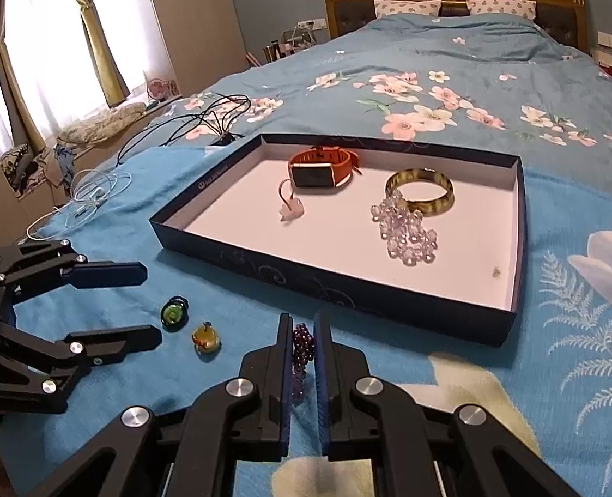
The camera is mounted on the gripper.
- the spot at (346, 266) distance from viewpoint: 24 cm
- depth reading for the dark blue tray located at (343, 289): 20 cm
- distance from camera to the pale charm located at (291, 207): 30 cm
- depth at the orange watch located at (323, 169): 31 cm
